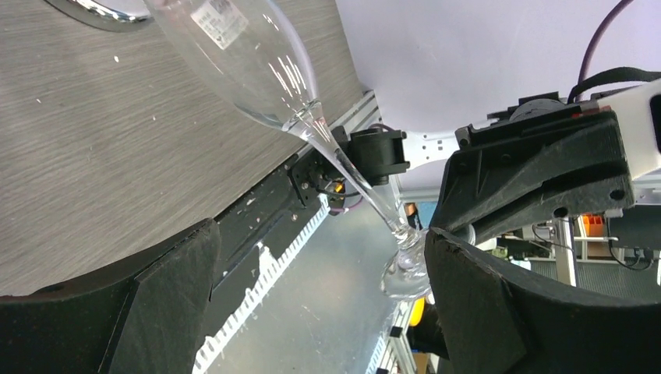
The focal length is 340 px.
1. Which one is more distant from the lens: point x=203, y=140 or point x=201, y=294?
That would be point x=203, y=140.
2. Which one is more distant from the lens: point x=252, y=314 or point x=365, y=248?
That would be point x=365, y=248.
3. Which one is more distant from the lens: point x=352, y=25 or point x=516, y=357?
That would be point x=352, y=25.
